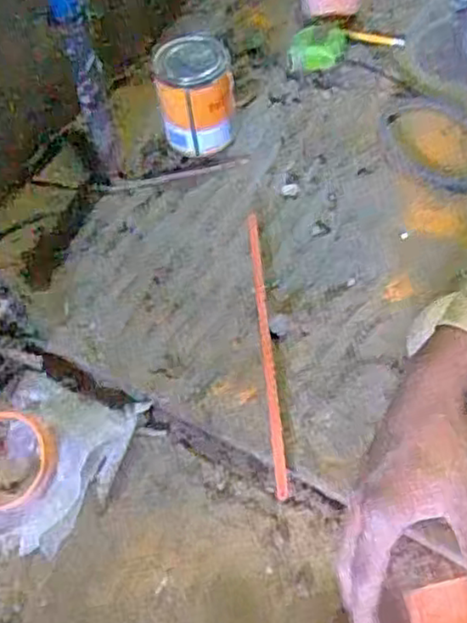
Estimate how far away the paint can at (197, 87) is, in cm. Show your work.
Edge pixels: (184, 35), (211, 154)
Actual size ≈ 13.9 cm
Size in the image = √((211 - 184)² + (154 - 35)²) = 122 px
Focal length ≈ 680 px
Depth = focal length · actual size / size in the image = 680 · 13.9 / 122 = 77.5 cm
